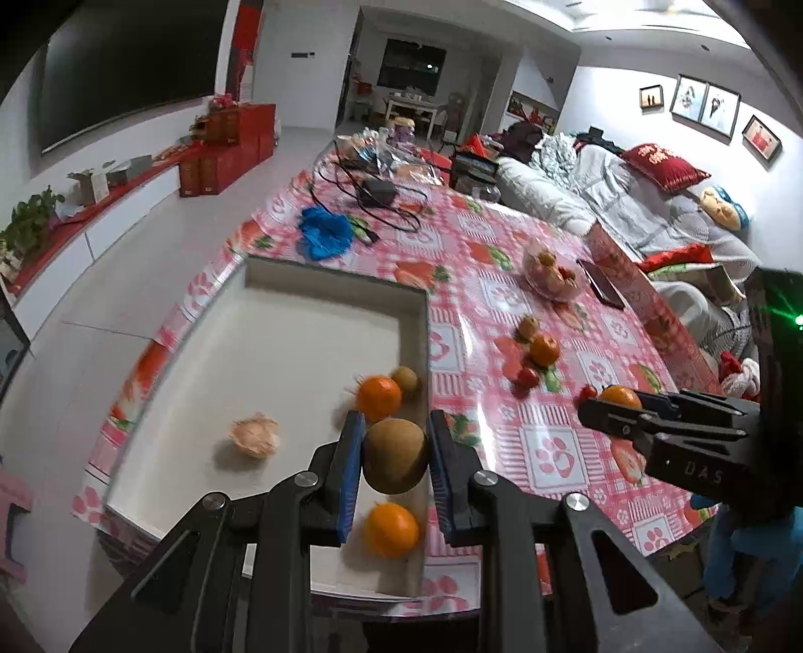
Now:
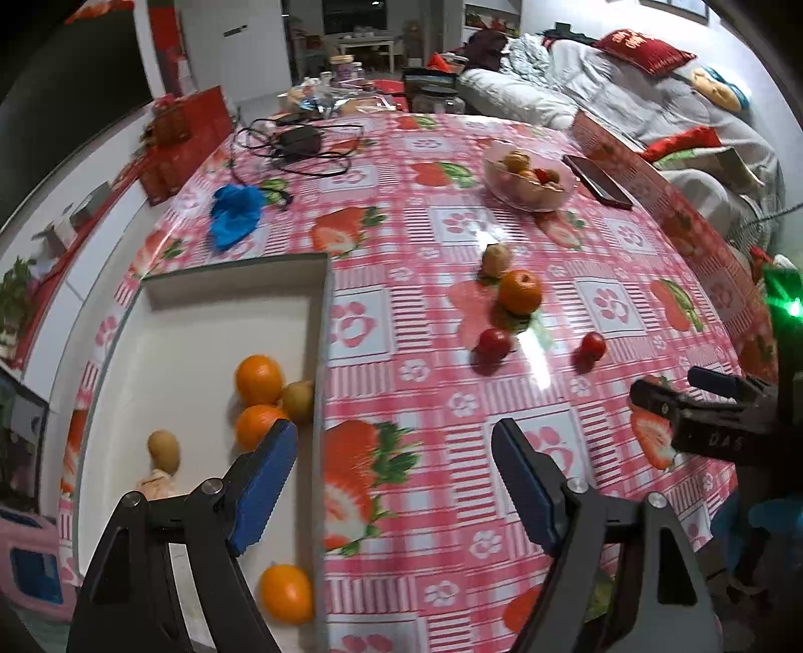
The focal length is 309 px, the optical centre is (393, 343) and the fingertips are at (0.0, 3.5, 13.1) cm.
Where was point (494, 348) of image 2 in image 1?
[528, 380]
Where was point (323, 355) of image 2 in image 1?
[425, 363]
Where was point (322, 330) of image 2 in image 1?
[422, 345]
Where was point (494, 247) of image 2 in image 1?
[530, 317]
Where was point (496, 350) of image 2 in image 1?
[529, 382]
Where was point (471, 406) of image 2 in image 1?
[512, 415]
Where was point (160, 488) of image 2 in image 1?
[267, 431]
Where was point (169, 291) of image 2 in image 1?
[267, 274]
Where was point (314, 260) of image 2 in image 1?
[415, 293]
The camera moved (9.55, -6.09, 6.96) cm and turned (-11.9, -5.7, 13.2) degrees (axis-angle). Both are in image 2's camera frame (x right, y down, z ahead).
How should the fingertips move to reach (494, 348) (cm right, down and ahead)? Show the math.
Same point in image 1: (528, 380)
Lens distortion: too large to triangulate
Estimated depth ≈ 20.7 cm
Right of the camera ≈ 7.0 cm
Down from the camera ≈ 0.4 cm
From the fingertips = (right, down, depth) − fingertips = (7.0, 0.4, 20.7) − (0.0, 3.5, 13.1) = (7.0, -3.1, 7.6) cm
Is that point where the fingertips would close? no
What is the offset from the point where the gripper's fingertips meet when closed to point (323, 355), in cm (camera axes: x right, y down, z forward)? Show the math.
Same point in image 1: (425, 363)
Lens distortion: small
Corrected for the turn = (425, 363) rotated by (11.9, 5.7, -13.2) degrees = (453, 287)
Shift in x = 453 − 323 = 130 px
Pixels from centre = 453 − 393 = 60 px
Depth = (focal length × move right − pixels from centre × move ahead) / shift = (309 × 9.55 − 60 × 6.96) / 130 = (2950.95 − 417.6) / 130 = 2533.35 / 130 = 19.5 cm
Right of the camera = (x − centre x) × depth / focal length = (323 − 393) × 19.5 / 309 = -4.4 cm
Down from the camera = (y − centre y) × depth / focal length = (355 − 343) × 19.5 / 309 = 0.8 cm
From the fingertips = (right, down, depth) − fingertips = (-4.4, 0.8, 19.5) − (0.0, 3.5, 13.1) = (-4.4, -2.7, 6.4) cm
Is that point where the fingertips would close? no
